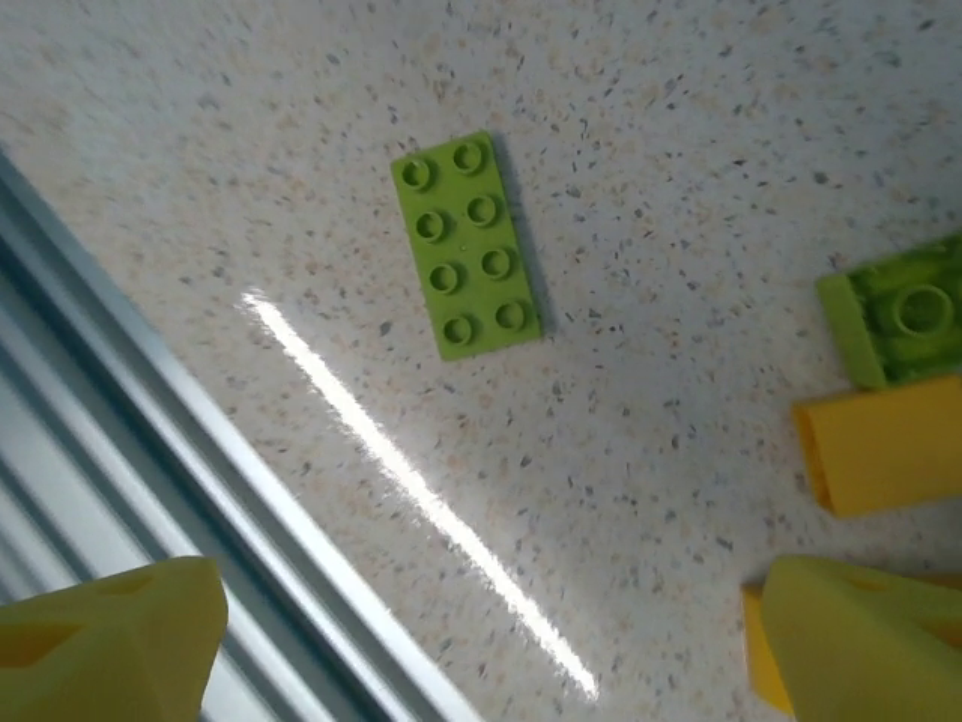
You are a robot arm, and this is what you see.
Q: how far forward must the claw go to be level with the long green lego at x=478, y=301
A) 0.10 m B) 0.05 m
A: A
